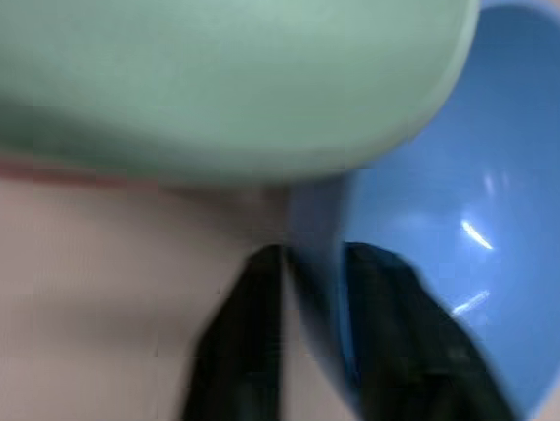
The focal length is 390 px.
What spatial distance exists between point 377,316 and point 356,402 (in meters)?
0.022

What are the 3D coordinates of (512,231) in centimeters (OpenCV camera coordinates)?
(9.3, 0.8, 15.2)

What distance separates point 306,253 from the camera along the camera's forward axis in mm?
84

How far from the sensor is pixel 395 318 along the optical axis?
6.7 cm

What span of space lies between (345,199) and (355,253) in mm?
12

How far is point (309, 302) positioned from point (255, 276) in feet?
0.057

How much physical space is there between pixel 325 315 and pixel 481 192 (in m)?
0.103

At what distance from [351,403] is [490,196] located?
108 mm

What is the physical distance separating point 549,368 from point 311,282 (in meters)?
0.117

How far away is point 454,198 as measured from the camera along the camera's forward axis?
151 mm

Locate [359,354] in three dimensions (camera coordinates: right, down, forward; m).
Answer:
(0.015, 0.027, 0.073)

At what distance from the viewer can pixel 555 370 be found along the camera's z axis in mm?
140

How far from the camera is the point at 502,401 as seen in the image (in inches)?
2.39

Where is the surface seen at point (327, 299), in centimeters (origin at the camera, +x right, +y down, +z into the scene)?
(1.0, 1.8, 7.9)

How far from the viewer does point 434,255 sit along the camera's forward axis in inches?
6.01

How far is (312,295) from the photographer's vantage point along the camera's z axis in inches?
3.32

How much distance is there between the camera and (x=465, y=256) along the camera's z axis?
0.512 ft

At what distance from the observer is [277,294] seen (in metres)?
0.074
